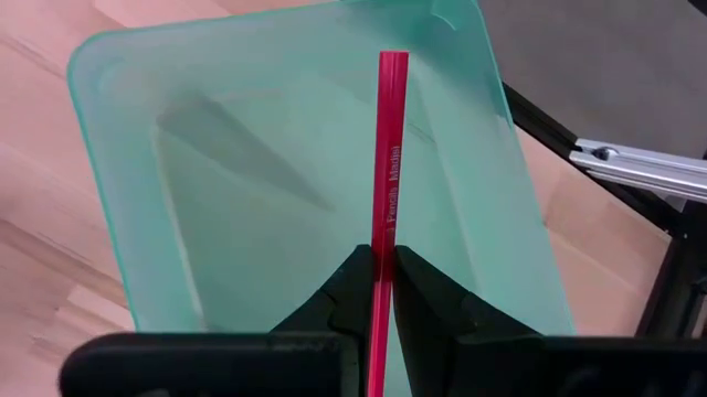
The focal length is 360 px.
the red pencil near (393, 58) vertical displacement from end effector boresight, wrist camera = up by 2.3 inches
